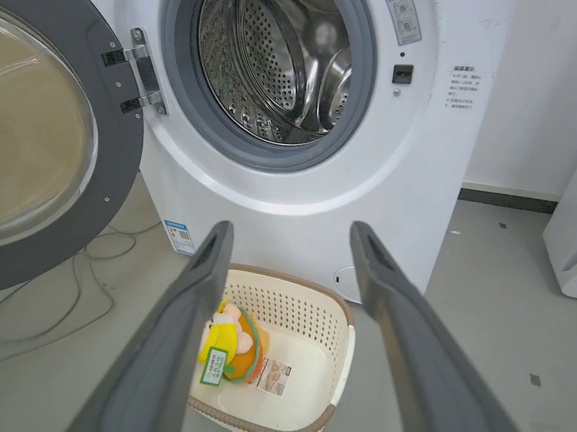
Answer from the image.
The depth of pixel (149, 53) is 47.4 centimeters.
Out of pixel (223, 391) and pixel (277, 107), the one further from the camera is pixel (277, 107).
The estimated depth of pixel (15, 345) from the camera is 63.5 centimeters.
Depth comparison of pixel (33, 351) and pixel (204, 105): the farther is pixel (33, 351).
Between pixel (223, 391) and pixel (336, 288), the distance is 28.6 centimeters.
The range from the camera to pixel (336, 288) is 61.8 centimeters.
